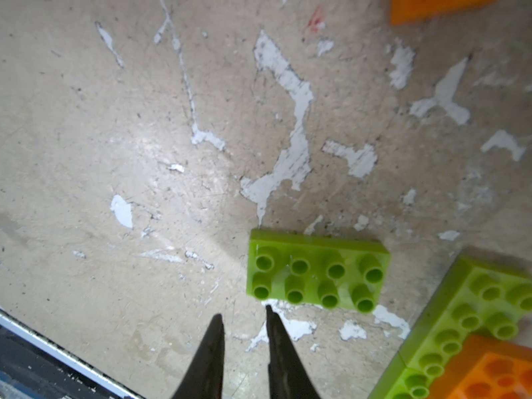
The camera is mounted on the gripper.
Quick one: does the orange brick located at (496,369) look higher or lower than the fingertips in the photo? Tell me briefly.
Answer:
The orange brick located at (496,369) is lower in the photo.
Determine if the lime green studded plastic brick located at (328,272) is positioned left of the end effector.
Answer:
no
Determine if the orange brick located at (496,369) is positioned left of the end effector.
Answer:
no
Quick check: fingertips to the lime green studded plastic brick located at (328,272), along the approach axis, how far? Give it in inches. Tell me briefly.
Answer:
0.5 inches forward.
